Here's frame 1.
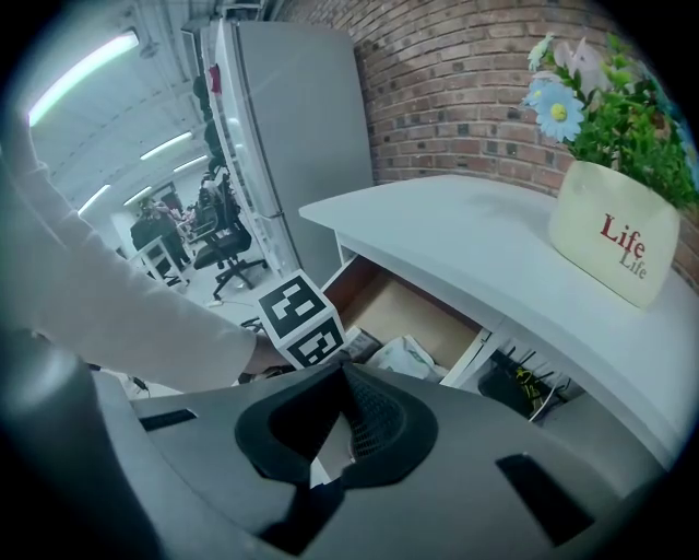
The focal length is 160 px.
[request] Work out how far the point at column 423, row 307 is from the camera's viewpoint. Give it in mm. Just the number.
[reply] 337
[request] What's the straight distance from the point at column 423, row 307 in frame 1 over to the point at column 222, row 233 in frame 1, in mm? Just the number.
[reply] 1783
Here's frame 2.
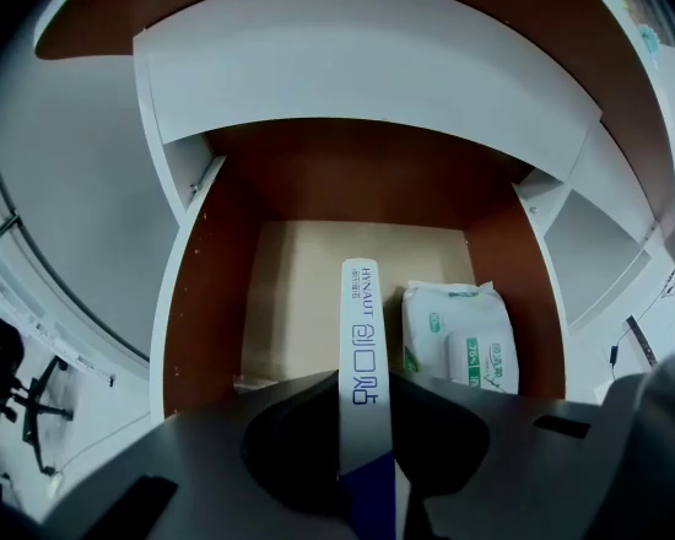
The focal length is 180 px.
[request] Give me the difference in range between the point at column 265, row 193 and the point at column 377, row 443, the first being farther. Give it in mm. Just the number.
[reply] 116
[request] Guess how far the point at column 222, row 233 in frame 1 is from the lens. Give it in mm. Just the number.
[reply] 1344
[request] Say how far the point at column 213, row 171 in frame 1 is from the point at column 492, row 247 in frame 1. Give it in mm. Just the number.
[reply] 1815
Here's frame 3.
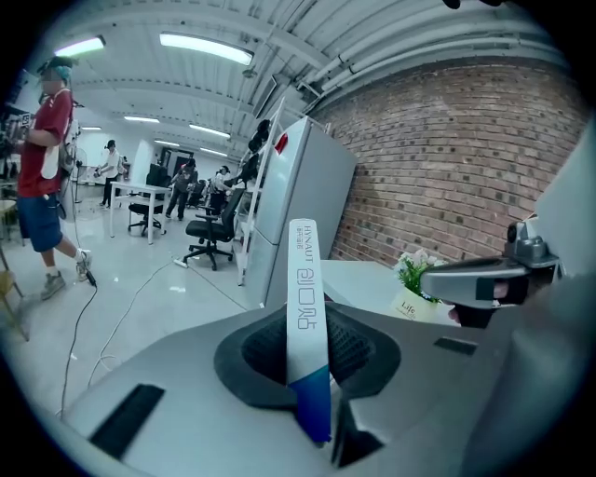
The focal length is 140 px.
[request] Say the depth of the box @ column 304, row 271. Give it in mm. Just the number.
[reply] 95
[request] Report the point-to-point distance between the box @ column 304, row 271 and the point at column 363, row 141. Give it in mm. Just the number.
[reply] 1397
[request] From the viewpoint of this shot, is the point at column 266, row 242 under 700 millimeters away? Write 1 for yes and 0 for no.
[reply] 0
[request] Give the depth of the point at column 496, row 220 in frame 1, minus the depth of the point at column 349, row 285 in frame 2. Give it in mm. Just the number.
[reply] 31
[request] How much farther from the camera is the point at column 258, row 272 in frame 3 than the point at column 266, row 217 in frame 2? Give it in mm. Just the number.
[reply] 819
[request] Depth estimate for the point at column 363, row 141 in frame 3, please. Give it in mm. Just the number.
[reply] 1038
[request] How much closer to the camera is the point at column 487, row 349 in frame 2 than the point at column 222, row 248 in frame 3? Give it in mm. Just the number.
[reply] 1891
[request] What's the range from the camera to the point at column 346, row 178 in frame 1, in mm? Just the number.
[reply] 668
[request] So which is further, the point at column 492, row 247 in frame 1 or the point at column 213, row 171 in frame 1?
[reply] point at column 213, row 171 in frame 1
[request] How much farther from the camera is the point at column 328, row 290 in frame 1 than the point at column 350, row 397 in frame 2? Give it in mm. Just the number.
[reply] 285
